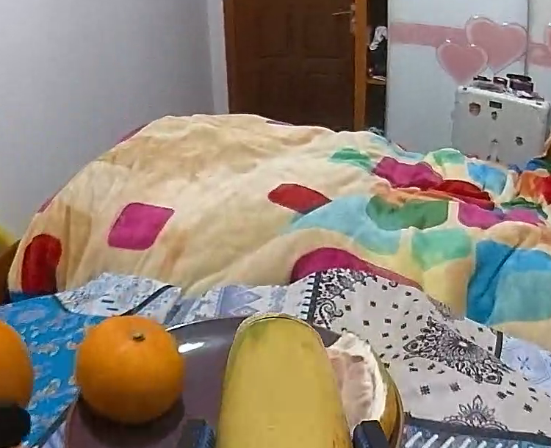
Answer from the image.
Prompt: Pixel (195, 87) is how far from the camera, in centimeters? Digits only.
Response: 263.2

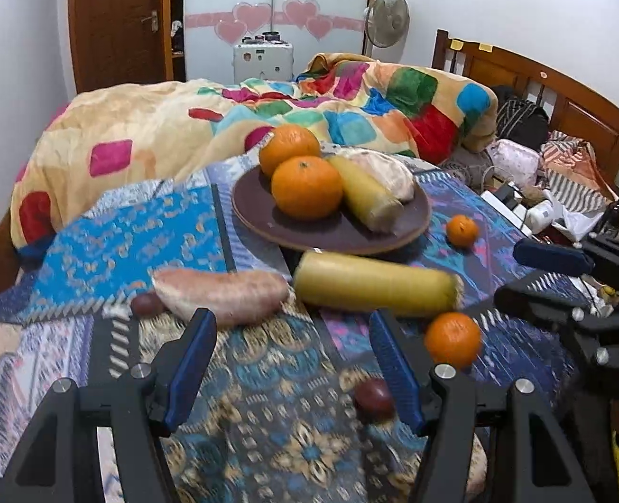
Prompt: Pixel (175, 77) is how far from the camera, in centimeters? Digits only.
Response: 159.9

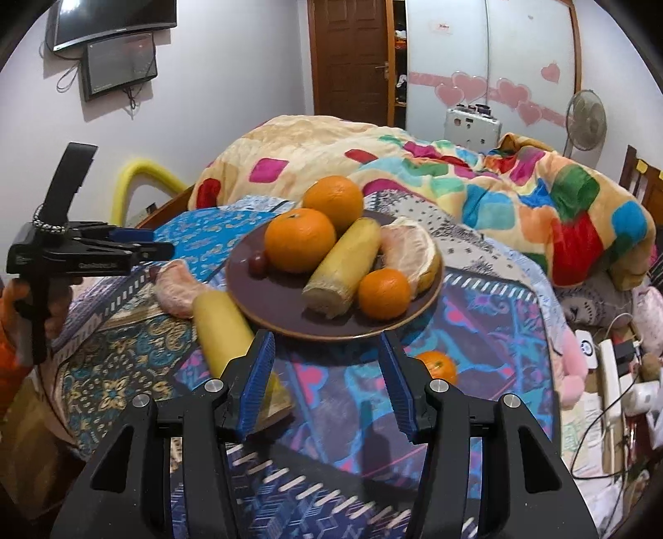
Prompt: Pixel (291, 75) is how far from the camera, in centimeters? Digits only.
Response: 194.6

